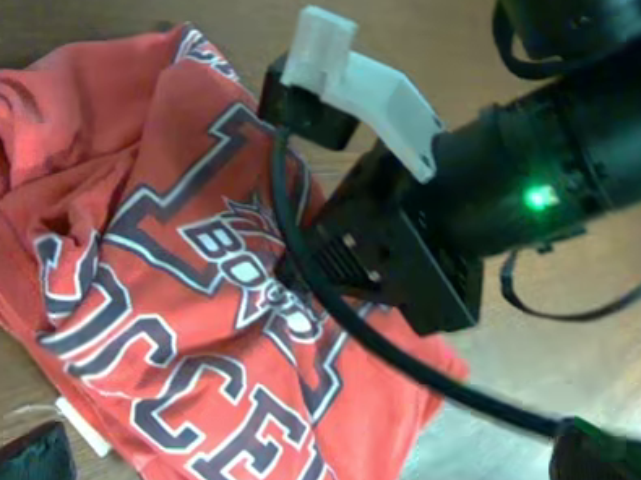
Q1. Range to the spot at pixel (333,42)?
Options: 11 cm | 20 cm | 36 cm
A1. 20 cm

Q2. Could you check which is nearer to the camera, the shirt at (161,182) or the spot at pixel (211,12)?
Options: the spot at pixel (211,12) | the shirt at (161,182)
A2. the shirt at (161,182)

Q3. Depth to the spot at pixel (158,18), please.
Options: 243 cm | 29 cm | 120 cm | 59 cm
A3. 29 cm

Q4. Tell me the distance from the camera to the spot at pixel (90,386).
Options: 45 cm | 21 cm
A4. 21 cm

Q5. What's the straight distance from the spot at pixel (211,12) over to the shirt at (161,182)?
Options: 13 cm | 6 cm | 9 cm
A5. 13 cm

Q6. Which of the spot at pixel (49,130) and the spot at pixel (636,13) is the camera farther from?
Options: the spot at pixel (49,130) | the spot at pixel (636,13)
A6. the spot at pixel (49,130)

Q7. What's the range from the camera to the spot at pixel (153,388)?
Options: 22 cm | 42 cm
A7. 22 cm

